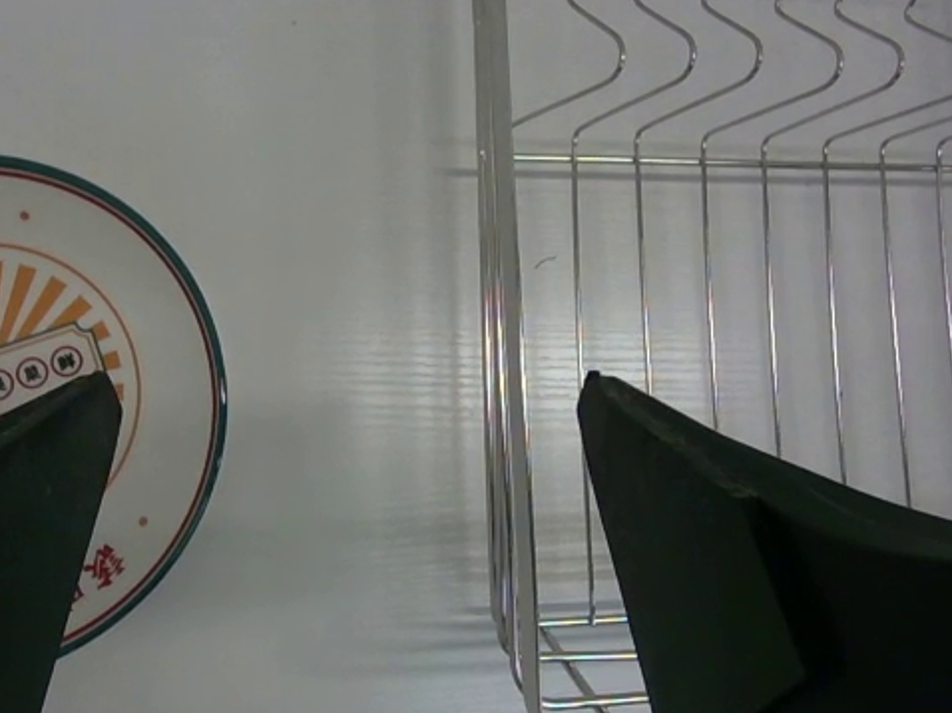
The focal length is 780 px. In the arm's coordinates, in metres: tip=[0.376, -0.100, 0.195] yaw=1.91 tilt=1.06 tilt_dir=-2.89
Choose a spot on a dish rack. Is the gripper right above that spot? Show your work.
Dish rack: at (741, 42)
Spot straight below the gripper: (296, 417)
Offset right in the picture ≈ 0.216 m
Offset up in the picture ≈ 0.182 m
Picture right, in the arm's axes = (cos(yaw), sin(yaw)) = (cos(1.91), sin(1.91)) = (-0.333, 0.943)
Picture up, in the arm's axes = (-sin(yaw), cos(yaw)) = (-0.943, -0.333)
Move = offset right * picture right + offset up * picture up = 0.216 * (-0.333, 0.943) + 0.182 * (-0.943, -0.333) = (-0.244, 0.143) m
Target = tip + move = (0.376, -0.100) + (-0.244, 0.143) = (0.132, 0.043) m
Length of the move = sqrt((-0.244)^2 + 0.143^2) = 0.283 m
Lined up (within 0.02 m)? 0.283 >= 0.02, so no
